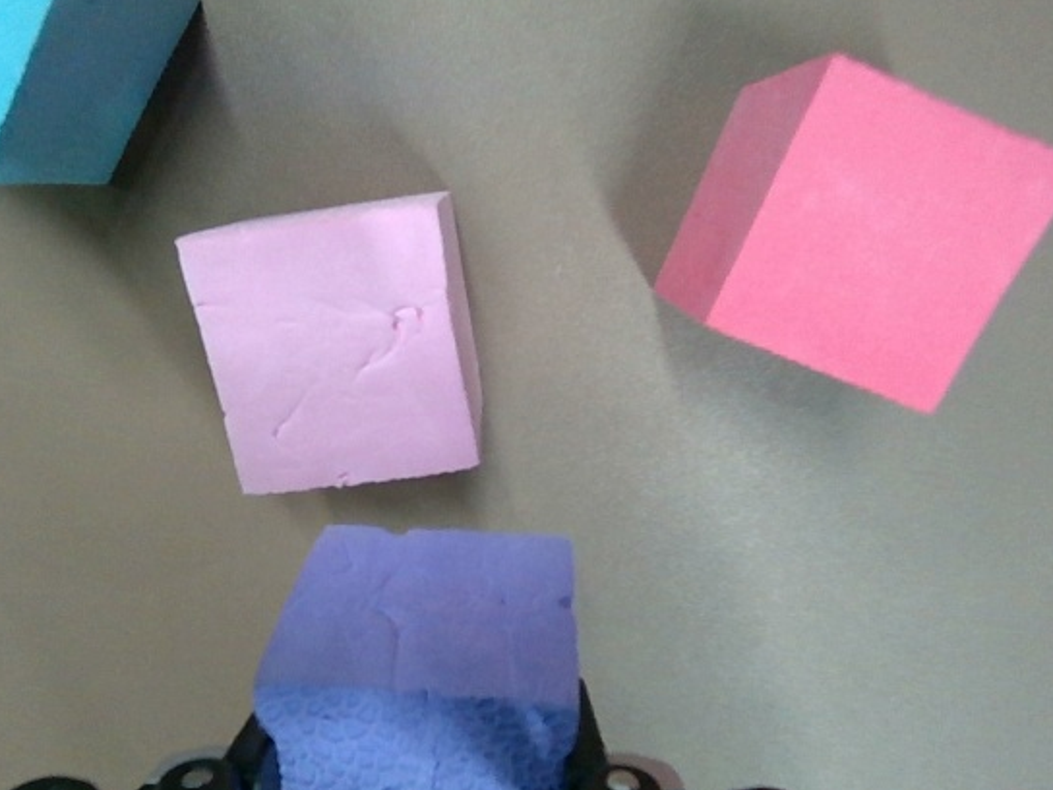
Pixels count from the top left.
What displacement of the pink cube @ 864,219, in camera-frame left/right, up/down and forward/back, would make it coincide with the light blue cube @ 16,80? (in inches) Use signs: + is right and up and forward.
[-7.1, 1.1, -0.1]
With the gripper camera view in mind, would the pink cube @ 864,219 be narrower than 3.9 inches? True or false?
true
